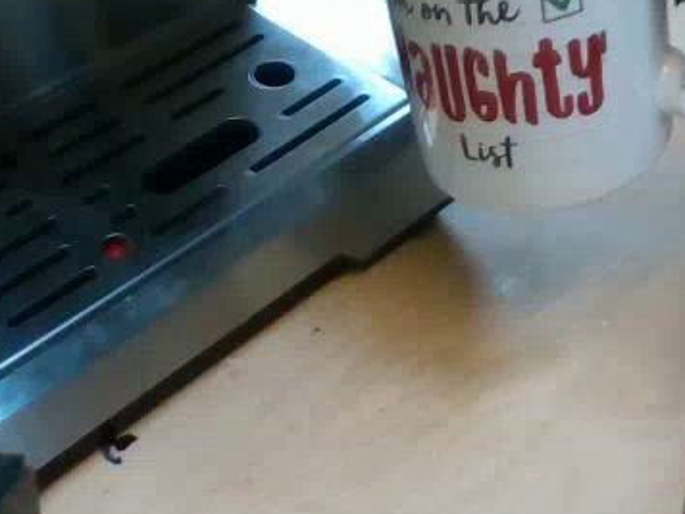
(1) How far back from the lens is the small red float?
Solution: 16.3 in
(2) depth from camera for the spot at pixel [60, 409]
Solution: 14.9 in
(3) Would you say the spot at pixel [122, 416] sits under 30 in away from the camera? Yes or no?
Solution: Yes
